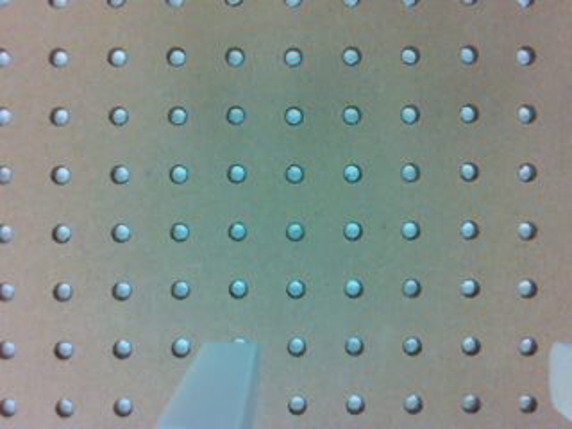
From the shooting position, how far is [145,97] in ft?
0.788

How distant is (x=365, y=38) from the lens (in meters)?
0.240

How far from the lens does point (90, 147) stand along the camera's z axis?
0.240 meters

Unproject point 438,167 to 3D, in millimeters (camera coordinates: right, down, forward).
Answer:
(66, -20, 241)

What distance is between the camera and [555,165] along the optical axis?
241mm

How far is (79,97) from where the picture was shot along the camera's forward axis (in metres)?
0.240

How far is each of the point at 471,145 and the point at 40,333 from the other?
0.205 m

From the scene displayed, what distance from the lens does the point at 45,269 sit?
0.241m

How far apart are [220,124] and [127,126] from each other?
0.040 m

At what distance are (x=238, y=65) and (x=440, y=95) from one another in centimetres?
8.9

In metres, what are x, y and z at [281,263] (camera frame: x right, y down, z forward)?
(-0.003, 0.022, 0.241)

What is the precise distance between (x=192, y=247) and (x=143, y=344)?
0.047 metres

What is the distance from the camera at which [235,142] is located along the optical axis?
241 mm

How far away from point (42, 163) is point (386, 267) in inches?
6.19

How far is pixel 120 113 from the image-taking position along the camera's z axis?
0.785 ft

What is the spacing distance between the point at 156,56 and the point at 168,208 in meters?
0.066

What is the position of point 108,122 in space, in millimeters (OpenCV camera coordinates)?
(-78, -40, 240)

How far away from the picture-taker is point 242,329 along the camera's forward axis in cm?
24.1
